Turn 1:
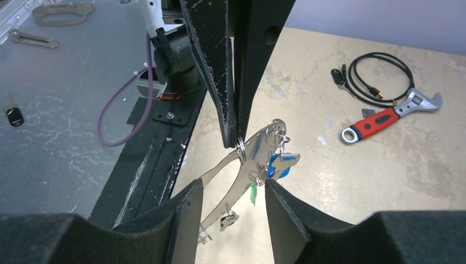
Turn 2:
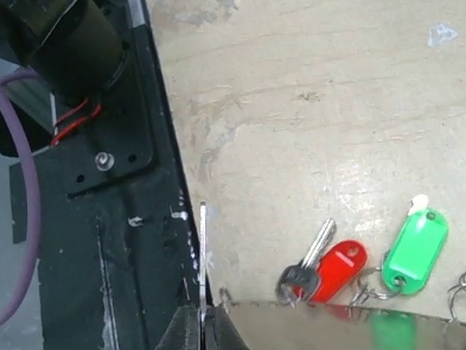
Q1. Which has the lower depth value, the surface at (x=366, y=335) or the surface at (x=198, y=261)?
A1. surface at (x=366, y=335)

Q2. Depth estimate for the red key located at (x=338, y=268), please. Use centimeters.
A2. 27.1

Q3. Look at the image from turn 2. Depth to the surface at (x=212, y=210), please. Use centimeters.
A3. 32.3

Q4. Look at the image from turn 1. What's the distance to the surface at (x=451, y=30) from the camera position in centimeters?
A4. 57.3

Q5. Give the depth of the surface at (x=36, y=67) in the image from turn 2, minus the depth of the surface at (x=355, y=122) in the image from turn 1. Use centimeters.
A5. -14.6

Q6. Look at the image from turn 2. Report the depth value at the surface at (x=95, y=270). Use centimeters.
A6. 32.3

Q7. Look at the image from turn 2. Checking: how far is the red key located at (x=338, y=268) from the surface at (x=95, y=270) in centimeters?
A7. 15.3

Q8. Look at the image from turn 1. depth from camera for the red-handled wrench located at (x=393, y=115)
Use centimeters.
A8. 47.7

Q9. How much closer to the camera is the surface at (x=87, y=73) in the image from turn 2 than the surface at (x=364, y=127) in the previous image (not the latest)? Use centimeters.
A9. 11.1

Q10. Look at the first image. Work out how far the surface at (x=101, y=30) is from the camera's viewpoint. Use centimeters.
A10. 59.4

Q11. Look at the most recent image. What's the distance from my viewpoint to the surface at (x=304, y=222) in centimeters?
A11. 30.1

